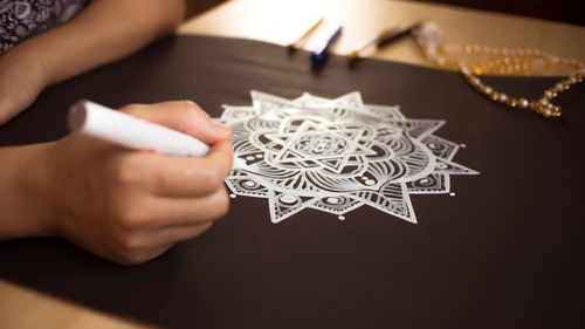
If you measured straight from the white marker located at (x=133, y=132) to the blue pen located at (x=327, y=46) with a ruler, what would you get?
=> Estimated: 457 mm.
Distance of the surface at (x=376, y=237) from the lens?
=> Roughly 660 mm from the viewpoint.
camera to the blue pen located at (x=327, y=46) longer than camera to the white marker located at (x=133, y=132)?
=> yes
